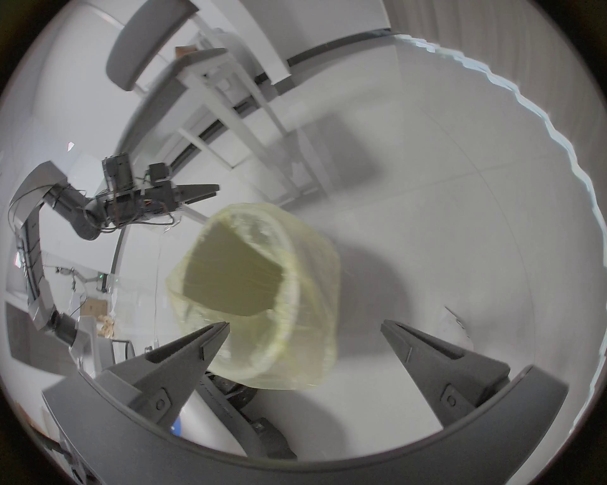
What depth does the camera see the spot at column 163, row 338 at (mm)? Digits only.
622

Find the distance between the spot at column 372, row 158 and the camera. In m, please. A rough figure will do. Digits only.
0.42

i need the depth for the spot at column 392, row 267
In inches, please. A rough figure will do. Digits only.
13

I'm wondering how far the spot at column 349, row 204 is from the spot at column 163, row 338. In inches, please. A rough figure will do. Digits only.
42

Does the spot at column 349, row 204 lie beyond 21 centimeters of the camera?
Yes

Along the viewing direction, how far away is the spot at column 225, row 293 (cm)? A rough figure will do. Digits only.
30

